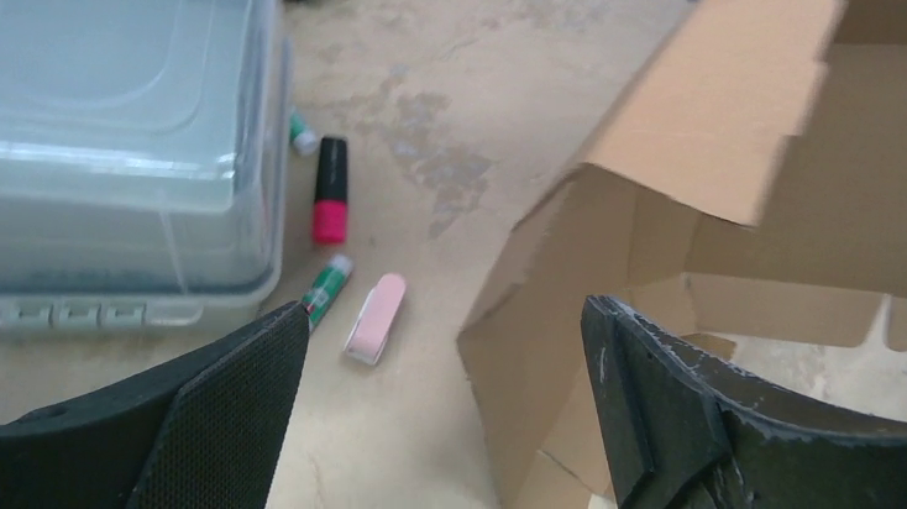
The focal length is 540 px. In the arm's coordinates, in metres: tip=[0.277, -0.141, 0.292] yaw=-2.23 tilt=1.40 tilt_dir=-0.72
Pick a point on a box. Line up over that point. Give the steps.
Box: pixel (740, 189)
Going straight down, the gripper lands at: (331, 448)
Offset right in the picture ~ 0.099 m
Offset up in the picture ~ 0.049 m
Picture right, in the arm's axes = (cos(yaw), sin(yaw)) = (cos(-2.23), sin(-2.23)) = (-0.612, -0.790)
Picture up, in the arm's axes = (-sin(yaw), cos(yaw)) = (0.790, -0.612)
Move = offset right * picture right + offset up * picture up = 0.099 * (-0.612, -0.790) + 0.049 * (0.790, -0.612) = (-0.022, -0.108) m
Goal = tip + move = (0.277, -0.141) + (-0.022, -0.108) = (0.255, -0.249) m
Length of the move = sqrt((-0.022)**2 + (-0.108)**2) = 0.110 m
Already lined up (within 0.02 m)? 0.110 >= 0.02, so no
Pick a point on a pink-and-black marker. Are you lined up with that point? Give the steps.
Pink-and-black marker: pixel (331, 192)
Going straight down, the gripper lands at: (331, 448)
Offset right in the picture ~ -0.030 m
Offset up in the picture ~ 0.201 m
Picture right, in the arm's axes = (cos(yaw), sin(yaw)) = (cos(-2.23), sin(-2.23)) = (-0.612, -0.790)
Picture up, in the arm's axes = (-sin(yaw), cos(yaw)) = (0.790, -0.612)
Move = offset right * picture right + offset up * picture up = -0.030 * (-0.612, -0.790) + 0.201 * (0.790, -0.612) = (0.177, -0.099) m
Goal = tip + move = (0.277, -0.141) + (0.177, -0.099) = (0.454, -0.240) m
Length of the move = sqrt(0.177**2 + (-0.099)**2) = 0.203 m
Lined up (within 0.02 m)? 0.203 >= 0.02, so no
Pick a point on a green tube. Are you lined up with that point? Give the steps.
Green tube: pixel (325, 282)
Going straight down, the gripper lands at: (331, 448)
Offset right in the picture ~ -0.024 m
Offset up in the picture ~ 0.117 m
Picture right, in the arm's axes = (cos(yaw), sin(yaw)) = (cos(-2.23), sin(-2.23)) = (-0.612, -0.790)
Picture up, in the arm's axes = (-sin(yaw), cos(yaw)) = (0.790, -0.612)
Move = offset right * picture right + offset up * picture up = -0.024 * (-0.612, -0.790) + 0.117 * (0.790, -0.612) = (0.107, -0.053) m
Goal = tip + move = (0.277, -0.141) + (0.107, -0.053) = (0.384, -0.194) m
Length of the move = sqrt(0.107**2 + (-0.053)**2) = 0.119 m
Lined up (within 0.02 m)? 0.119 >= 0.02, so no
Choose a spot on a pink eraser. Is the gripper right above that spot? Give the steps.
Pink eraser: pixel (375, 316)
Going straight down, the gripper lands at: (331, 448)
Offset right in the picture ~ 0.015 m
Offset up in the picture ~ 0.088 m
Picture right, in the arm's axes = (cos(yaw), sin(yaw)) = (cos(-2.23), sin(-2.23)) = (-0.612, -0.790)
Picture up, in the arm's axes = (-sin(yaw), cos(yaw)) = (0.790, -0.612)
Move = offset right * picture right + offset up * picture up = 0.015 * (-0.612, -0.790) + 0.088 * (0.790, -0.612) = (0.060, -0.066) m
Goal = tip + move = (0.277, -0.141) + (0.060, -0.066) = (0.337, -0.207) m
Length of the move = sqrt(0.060**2 + (-0.066)**2) = 0.089 m
Lined up (within 0.02 m)? 0.089 >= 0.02, so no
